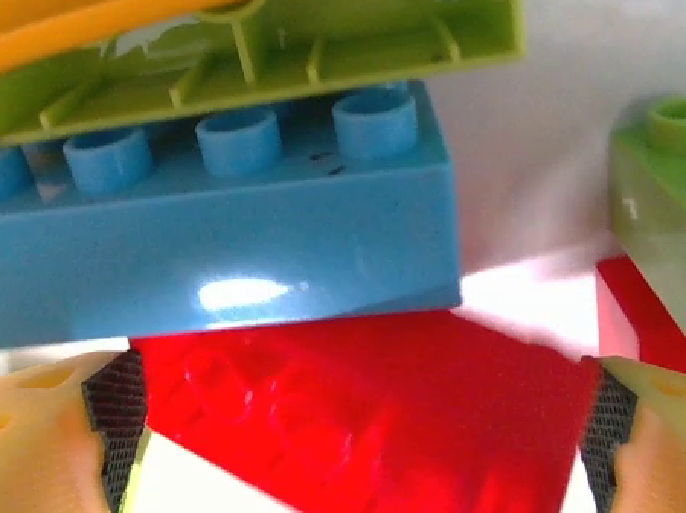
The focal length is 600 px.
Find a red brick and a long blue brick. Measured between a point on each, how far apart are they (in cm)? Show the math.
Red brick: at (325, 375), depth ≈ 8.9 cm
Long blue brick: at (188, 229), depth ≈ 6.7 cm
Difference in the image plane ≈ 2.8 cm
Depth difference = 8.9 - 6.7 = 2.2 cm
Total distance = √(difference in the image plane² + depth difference²) = √(2.8² + 2.2²) = 3.6 cm
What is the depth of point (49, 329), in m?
0.073
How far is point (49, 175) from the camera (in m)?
0.072
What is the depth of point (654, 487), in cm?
7.1
